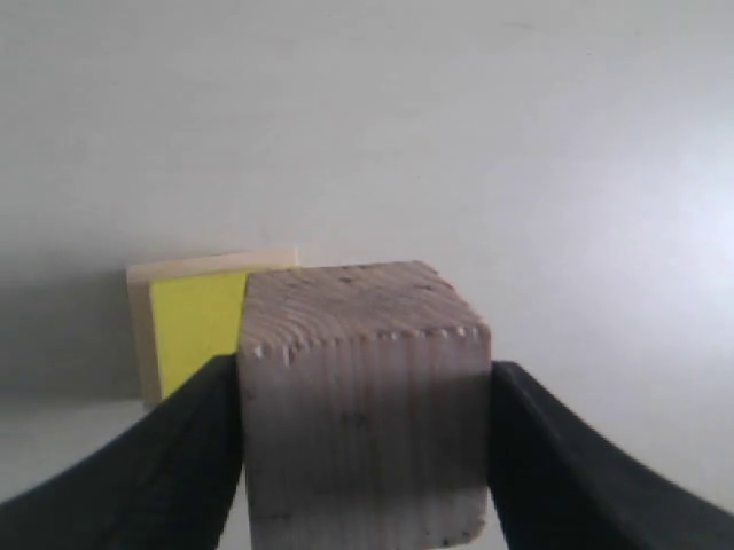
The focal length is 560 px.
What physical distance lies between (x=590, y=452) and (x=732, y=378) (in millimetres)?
512

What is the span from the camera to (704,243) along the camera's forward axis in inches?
19.34

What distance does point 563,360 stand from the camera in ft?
1.427

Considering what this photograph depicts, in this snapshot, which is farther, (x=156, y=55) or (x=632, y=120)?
(x=632, y=120)

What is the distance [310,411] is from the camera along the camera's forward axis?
0.101 meters

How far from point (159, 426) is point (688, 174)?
0.514 m

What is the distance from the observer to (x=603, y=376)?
17.64 inches

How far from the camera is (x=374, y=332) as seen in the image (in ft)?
0.333

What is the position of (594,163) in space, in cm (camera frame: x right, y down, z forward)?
(18.3, -6.9, 45.3)

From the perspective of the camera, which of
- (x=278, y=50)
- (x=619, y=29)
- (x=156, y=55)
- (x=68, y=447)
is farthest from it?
(x=619, y=29)

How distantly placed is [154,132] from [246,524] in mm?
314

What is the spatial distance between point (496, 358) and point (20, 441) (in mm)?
303

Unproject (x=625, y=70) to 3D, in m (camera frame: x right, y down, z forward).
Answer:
(0.214, -0.147, 0.467)

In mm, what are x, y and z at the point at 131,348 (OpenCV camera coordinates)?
(-135, 57, 328)

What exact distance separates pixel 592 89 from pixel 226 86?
0.288 meters

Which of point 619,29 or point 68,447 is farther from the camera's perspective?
point 619,29

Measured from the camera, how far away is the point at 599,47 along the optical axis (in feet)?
1.502

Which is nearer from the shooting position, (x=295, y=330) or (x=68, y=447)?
(x=295, y=330)

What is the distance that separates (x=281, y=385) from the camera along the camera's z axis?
0.326 feet

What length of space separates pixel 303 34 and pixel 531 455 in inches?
13.26

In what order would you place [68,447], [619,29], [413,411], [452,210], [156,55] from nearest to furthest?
[413,411] → [68,447] → [156,55] → [452,210] → [619,29]

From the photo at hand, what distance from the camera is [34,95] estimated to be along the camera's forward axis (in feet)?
1.036

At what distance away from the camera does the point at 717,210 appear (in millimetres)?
498
